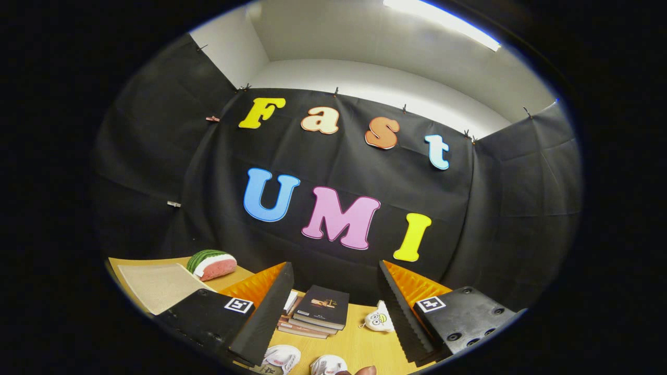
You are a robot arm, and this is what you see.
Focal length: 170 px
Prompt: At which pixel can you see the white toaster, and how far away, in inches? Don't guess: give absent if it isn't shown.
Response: absent

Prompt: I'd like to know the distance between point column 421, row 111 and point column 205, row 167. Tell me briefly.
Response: Around 63.2 inches.

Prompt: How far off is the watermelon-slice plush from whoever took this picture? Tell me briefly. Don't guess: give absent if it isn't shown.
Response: Looks like 19.4 inches.

